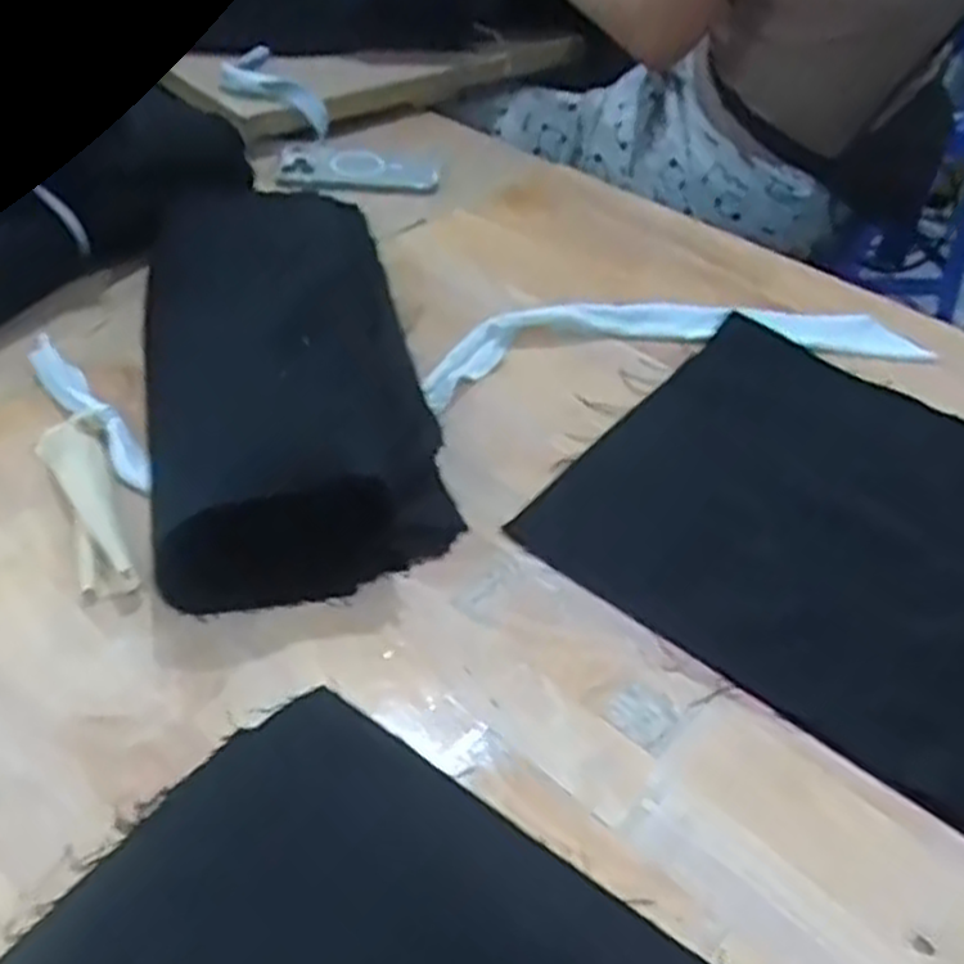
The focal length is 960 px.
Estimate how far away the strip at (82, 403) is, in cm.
64.2
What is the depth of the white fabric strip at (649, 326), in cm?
74.4
